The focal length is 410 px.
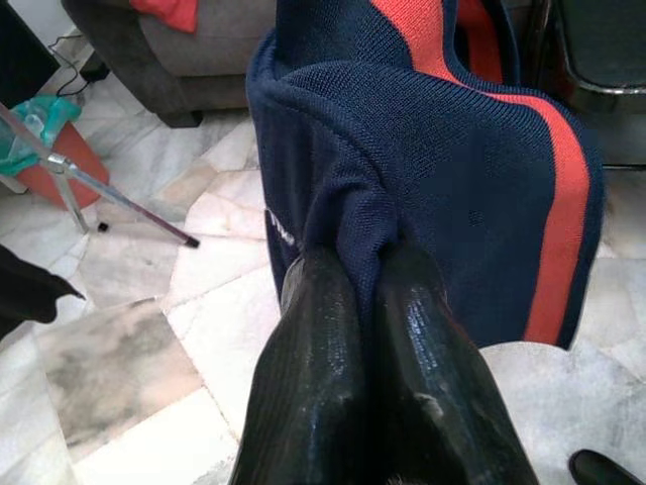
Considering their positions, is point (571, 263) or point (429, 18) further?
point (571, 263)

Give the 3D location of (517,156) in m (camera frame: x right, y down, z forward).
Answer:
(0.051, -0.023, 0.110)

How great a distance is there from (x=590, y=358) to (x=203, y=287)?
33.35 inches

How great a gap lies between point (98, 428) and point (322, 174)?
3.371 feet

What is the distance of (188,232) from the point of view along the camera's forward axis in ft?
3.73

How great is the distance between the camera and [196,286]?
1.03m

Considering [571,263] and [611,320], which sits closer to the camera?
[571,263]

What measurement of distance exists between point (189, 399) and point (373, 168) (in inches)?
36.23

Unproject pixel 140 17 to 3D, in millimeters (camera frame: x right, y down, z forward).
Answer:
(-464, -559, 1031)

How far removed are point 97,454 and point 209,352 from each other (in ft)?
0.99

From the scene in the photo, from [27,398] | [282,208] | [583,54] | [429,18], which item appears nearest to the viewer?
[429,18]

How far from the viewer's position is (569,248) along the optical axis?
140 millimetres

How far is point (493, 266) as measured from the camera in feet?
0.46

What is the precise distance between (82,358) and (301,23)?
1.11 m

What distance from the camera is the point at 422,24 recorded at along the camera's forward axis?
0.10 metres

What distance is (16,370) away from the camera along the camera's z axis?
1.02 meters

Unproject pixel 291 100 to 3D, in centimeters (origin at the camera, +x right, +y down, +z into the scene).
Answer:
(-0.8, -3.4, 10.0)

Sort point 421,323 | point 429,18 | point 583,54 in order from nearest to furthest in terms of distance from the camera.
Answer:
point 421,323 → point 429,18 → point 583,54

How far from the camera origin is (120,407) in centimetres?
90.6

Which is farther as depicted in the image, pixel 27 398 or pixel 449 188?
pixel 27 398

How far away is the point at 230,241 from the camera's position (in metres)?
1.08

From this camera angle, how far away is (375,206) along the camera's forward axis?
0.09m
